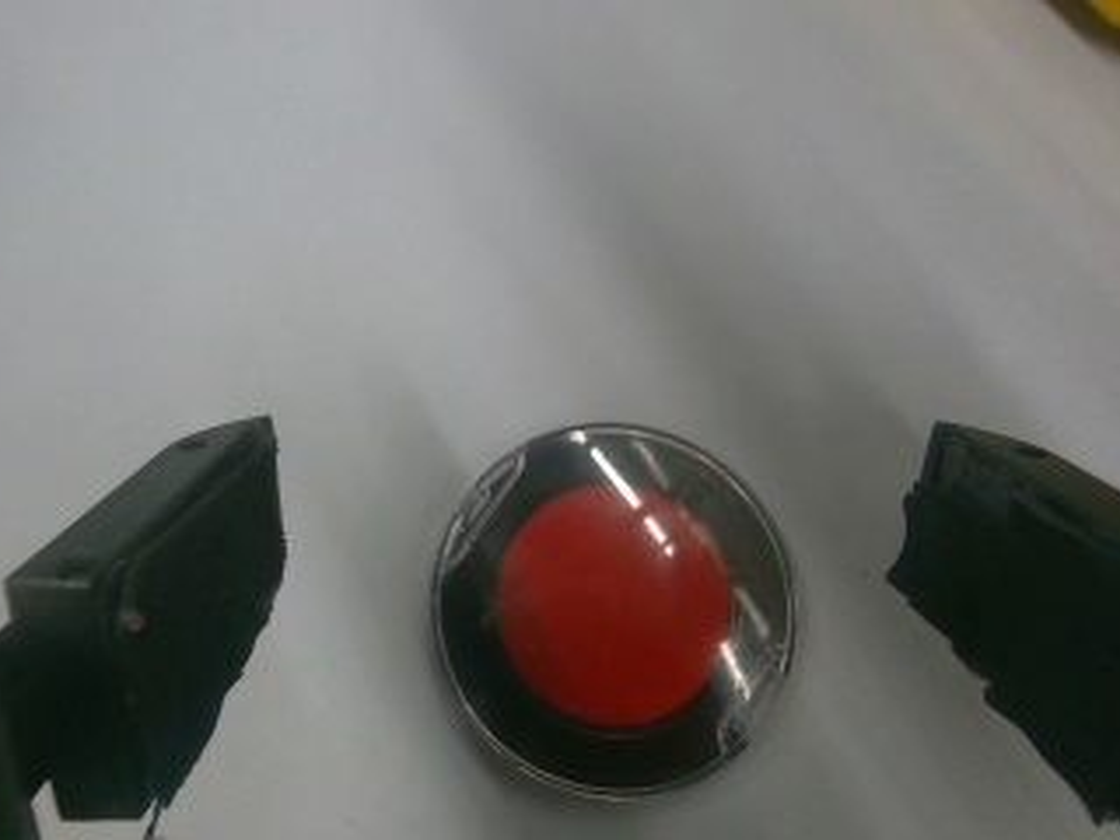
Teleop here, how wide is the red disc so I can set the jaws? 3.9 centimeters
